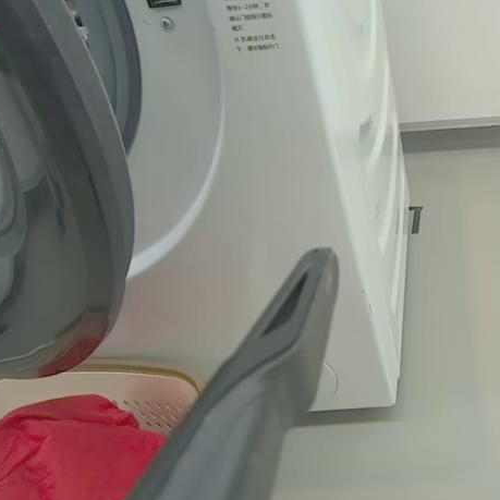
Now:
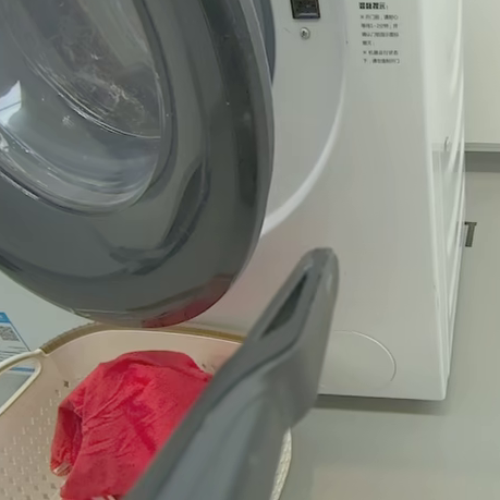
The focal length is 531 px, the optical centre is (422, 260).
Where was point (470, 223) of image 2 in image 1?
[415, 208]
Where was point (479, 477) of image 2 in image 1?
[437, 485]
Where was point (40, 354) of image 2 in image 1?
out of view
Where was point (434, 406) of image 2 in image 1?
[385, 412]
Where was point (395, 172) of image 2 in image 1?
[298, 172]
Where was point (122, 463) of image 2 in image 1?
out of view
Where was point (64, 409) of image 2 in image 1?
out of view
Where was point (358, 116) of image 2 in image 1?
[244, 112]
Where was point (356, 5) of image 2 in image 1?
out of view
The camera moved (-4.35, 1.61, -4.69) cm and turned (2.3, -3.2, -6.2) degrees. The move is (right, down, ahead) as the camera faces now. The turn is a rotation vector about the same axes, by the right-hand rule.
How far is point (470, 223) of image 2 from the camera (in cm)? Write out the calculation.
Match in image 1: (415, 208)
Lens distortion: small
With the camera's turn undone = (415, 208) rotated by (-2.3, 3.2, 6.2) degrees = (449, 231)
Shift in x = 449 - 470 = -21 px
Pixels from centre = 449 - 422 = 27 px
Depth = (focal length * move right - pixels from centre * move ahead) / shift = (531 * (-4.35) - 27 * (-4.69)) / (-21) = (-2309.85 - (-126.63)) / (-21) = -2183.22 / (-21) = 104.0 cm
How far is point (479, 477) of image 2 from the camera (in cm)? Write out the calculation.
Match in image 1: (437, 485)
Lens distortion: small
With the camera's turn undone = (437, 485) rotated by (-2.3, 3.2, 6.2) degrees = (441, 513)
Shift in x = 441 - 479 = -38 px
Pixels from centre = 441 - 422 = 19 px
Depth = (focal length * move right - pixels from centre * move ahead) / shift = (531 * (-4.35) - 19 * (-4.69)) / (-38) = (-2309.85 - (-89.11)) / (-38) = -2220.74 / (-38) = 58.4 cm
